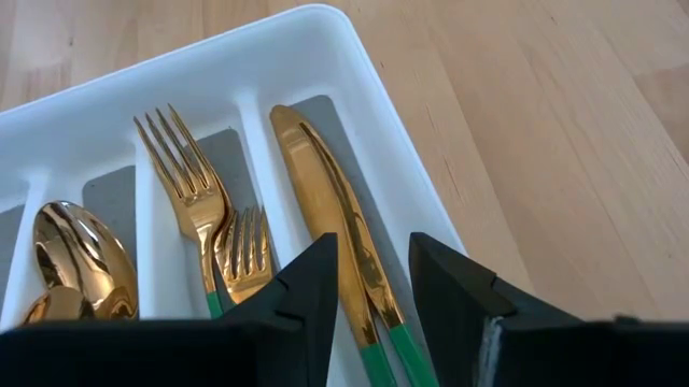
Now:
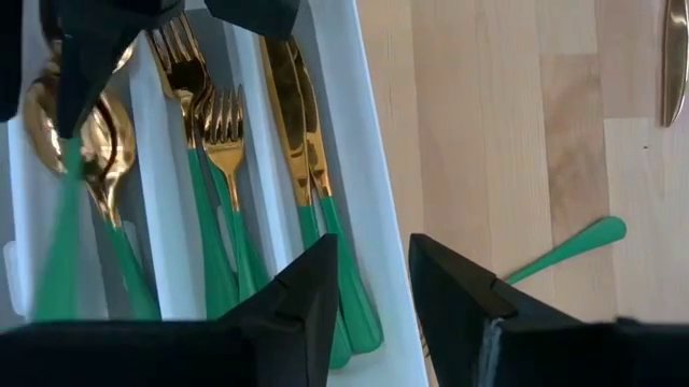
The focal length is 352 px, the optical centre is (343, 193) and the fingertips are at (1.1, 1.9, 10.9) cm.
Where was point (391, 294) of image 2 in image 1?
out of view
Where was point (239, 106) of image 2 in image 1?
[264, 225]
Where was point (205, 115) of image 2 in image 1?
[225, 246]
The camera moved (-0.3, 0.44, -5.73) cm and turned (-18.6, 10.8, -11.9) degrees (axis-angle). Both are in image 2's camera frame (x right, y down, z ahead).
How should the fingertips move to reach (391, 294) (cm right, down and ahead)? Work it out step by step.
Match in image 1: out of view, so can't triangulate
Estimated depth ≈ 20.1 cm
Right of the camera = (x − centre x) × depth ÷ focal length = (391 − 343) × 20.1 ÷ 352 = 2.7 cm
Down from the camera = (y − centre y) × depth ÷ focal length = (294 − 193) × 20.1 ÷ 352 = 5.8 cm
Offset = (right, down, depth) − fingertips = (2.7, 5.8, 20.1) − (1.1, 1.9, 10.9) = (1.6, 3.9, 9.2) cm
Between the fingers? no
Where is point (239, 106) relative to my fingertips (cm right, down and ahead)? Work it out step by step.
Match in image 1: (264, 225)
Lens distortion: small
Without the rotation = (264, 225) rotated by (18.6, -10.8, 11.9) degrees = (193, 81)
Shift in x = 193 − 239 = -46 px
Pixels from centre = 193 − 343 = -150 px
Depth = (focal length × move right − pixels from centre × move ahead) ÷ shift = (352 × (-0.3) − (-150) × (-5.73)) ÷ (-46) = (-105.6 − 859.5) ÷ (-46) = -965.1 ÷ (-46) = 21.0 cm
Right of the camera = (x − centre x) × depth ÷ focal length = (239 − 343) × 21.0 ÷ 352 = -6.2 cm
Down from the camera = (y − centre y) × depth ÷ focal length = (106 − 193) × 21.0 ÷ 352 = -5.2 cm
Offset = (right, down, depth) − fingertips = (-6.2, -5.2, 21.0) − (1.1, 1.9, 10.9) = (-7.3, -7.1, 10.1) cm
Between the fingers? no
